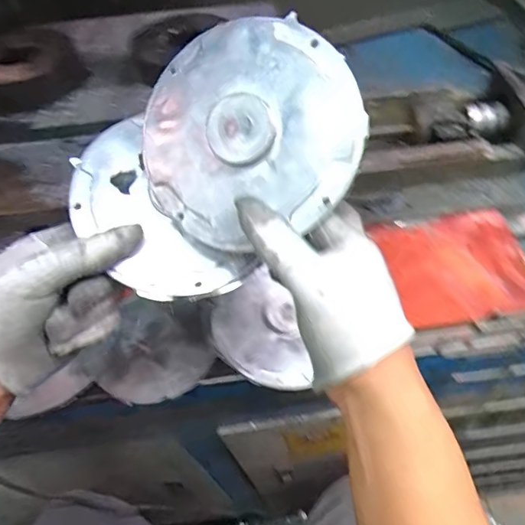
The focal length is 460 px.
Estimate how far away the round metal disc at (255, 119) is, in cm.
27.1
